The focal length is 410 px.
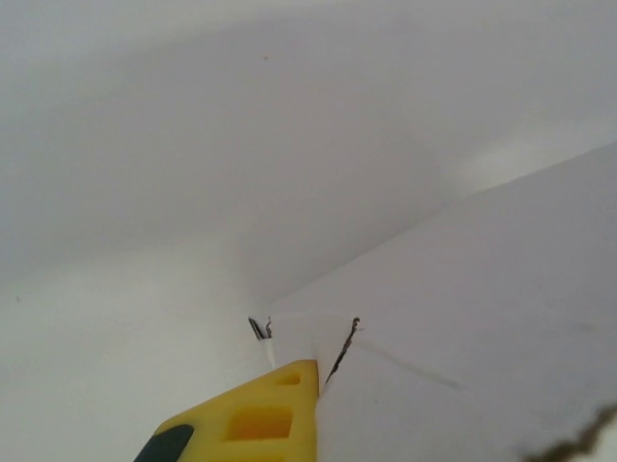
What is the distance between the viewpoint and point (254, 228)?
0.245m

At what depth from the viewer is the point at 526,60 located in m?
0.309

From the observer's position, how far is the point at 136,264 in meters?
0.229

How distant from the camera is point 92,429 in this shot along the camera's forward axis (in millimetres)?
206

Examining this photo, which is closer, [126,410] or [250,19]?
[126,410]

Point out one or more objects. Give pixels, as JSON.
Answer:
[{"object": "white cardboard panel", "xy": [475, 336]}]

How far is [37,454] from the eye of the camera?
0.655ft

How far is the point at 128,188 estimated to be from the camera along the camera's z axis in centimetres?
23.8

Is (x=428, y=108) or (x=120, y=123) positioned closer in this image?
(x=120, y=123)

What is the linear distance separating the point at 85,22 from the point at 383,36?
0.201m

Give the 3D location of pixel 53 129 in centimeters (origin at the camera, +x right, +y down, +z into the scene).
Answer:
(-15.2, -6.1, 23.8)

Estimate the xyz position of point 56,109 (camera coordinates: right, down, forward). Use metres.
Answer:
(-0.152, -0.073, 0.241)

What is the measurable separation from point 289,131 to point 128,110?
0.330 feet

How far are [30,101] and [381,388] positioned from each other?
0.267m

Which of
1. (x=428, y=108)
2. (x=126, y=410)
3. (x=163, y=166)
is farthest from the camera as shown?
(x=428, y=108)

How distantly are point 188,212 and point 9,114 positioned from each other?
0.394ft

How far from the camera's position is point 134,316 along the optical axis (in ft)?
0.729

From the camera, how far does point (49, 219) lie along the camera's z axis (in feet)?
0.742
